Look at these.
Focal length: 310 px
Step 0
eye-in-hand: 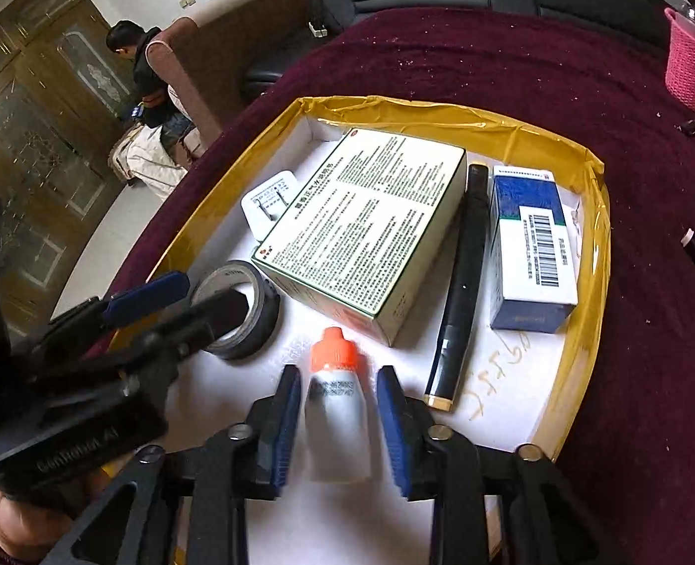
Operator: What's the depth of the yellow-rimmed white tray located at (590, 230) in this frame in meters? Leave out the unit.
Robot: 0.105
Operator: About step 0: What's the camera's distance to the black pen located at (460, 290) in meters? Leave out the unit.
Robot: 0.136
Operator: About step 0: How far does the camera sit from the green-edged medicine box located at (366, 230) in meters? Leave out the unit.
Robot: 0.130
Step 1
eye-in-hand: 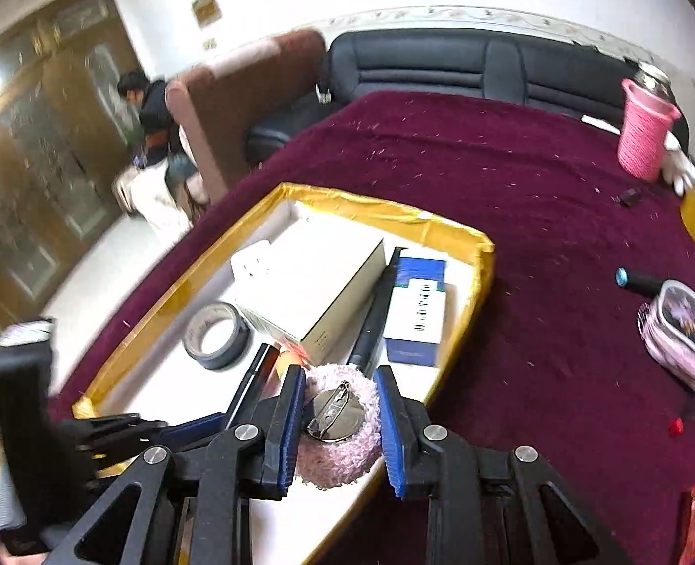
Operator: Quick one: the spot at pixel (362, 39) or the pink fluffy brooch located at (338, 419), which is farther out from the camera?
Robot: spot at pixel (362, 39)
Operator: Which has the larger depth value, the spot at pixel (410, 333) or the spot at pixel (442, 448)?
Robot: spot at pixel (410, 333)
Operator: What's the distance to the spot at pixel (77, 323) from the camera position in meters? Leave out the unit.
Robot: 1.442
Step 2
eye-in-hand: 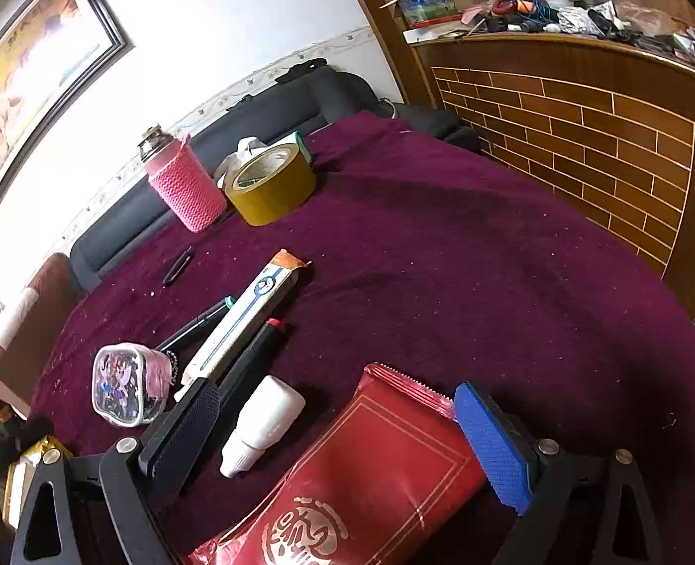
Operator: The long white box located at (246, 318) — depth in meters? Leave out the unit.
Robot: 0.210
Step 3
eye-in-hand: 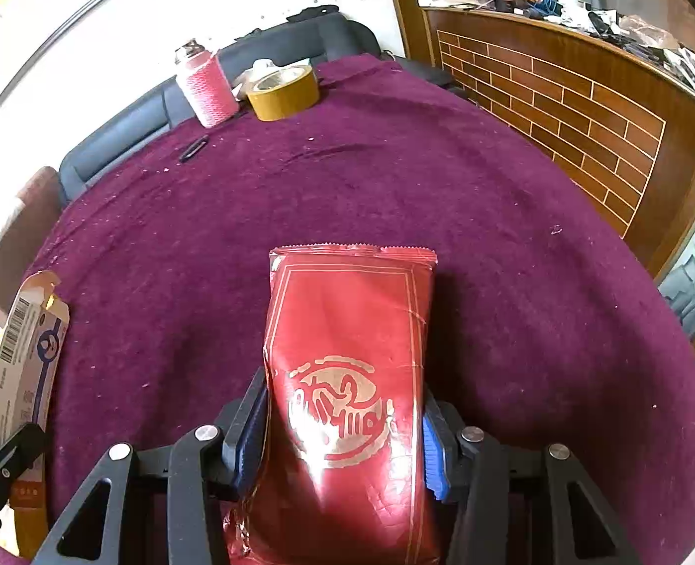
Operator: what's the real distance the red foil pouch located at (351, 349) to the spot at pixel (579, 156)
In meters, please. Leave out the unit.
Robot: 0.860
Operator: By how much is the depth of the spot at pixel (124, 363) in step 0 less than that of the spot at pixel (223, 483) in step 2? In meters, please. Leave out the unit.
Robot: 0.049
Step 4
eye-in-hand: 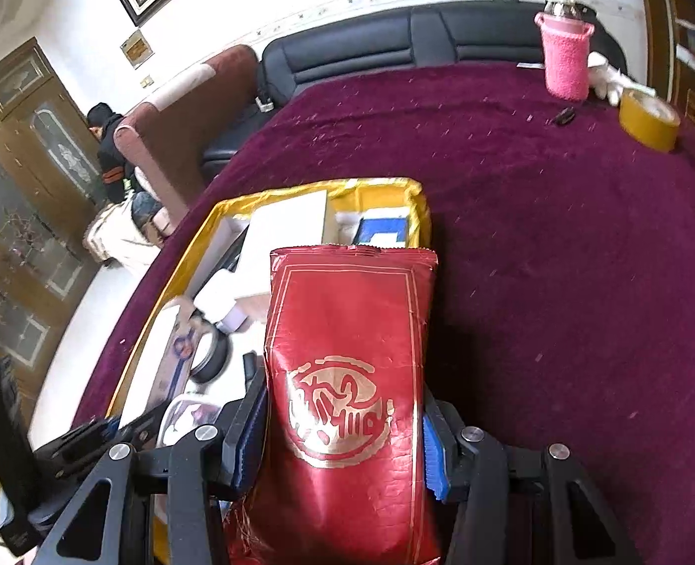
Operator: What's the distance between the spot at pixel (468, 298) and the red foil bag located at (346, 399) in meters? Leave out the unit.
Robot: 0.146
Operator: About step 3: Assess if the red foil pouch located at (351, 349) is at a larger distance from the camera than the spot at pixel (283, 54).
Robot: Nope
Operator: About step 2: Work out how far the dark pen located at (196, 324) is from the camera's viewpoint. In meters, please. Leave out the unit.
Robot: 0.243
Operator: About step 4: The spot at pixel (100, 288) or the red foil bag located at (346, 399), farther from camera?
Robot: spot at pixel (100, 288)
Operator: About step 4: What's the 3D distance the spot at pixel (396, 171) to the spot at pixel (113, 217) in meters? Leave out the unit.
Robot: 1.851
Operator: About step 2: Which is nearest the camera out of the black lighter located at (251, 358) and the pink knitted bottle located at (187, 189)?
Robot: black lighter
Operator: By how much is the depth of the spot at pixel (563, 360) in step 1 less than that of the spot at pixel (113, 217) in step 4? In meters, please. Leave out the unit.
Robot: 1.245
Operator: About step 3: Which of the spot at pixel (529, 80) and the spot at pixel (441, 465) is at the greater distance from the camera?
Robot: spot at pixel (529, 80)
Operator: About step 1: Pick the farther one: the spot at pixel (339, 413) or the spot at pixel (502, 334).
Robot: spot at pixel (502, 334)
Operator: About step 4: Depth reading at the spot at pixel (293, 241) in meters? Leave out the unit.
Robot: 0.230
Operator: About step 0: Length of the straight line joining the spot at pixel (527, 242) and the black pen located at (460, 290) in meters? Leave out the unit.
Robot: 0.039
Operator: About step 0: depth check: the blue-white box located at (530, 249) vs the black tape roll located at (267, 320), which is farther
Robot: black tape roll
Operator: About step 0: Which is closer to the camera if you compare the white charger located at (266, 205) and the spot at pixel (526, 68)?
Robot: white charger located at (266, 205)
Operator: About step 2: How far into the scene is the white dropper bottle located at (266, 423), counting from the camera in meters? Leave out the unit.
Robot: 0.137
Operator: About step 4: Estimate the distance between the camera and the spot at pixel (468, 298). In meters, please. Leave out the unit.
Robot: 0.208
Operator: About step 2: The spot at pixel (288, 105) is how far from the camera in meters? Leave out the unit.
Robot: 1.224
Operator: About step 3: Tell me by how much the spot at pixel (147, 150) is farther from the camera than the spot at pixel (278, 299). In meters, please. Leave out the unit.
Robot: 0.415
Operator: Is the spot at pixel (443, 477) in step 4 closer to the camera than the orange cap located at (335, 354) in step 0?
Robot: Yep
